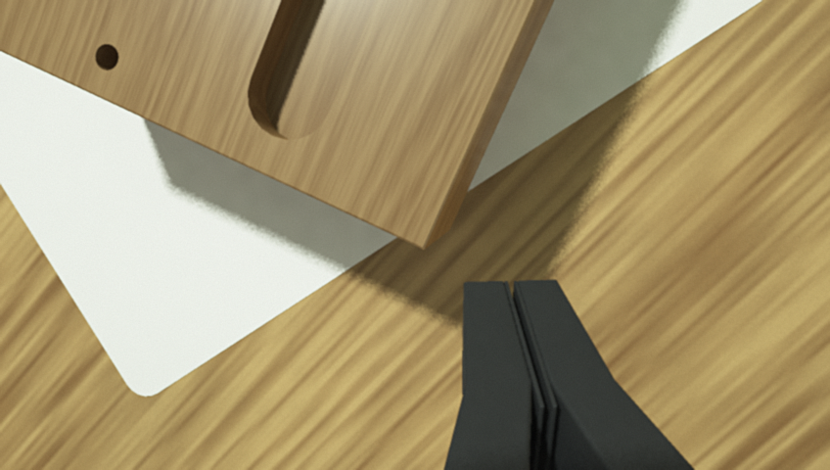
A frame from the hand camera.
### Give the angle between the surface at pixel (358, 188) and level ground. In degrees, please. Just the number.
0

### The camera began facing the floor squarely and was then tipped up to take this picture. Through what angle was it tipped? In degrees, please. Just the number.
10

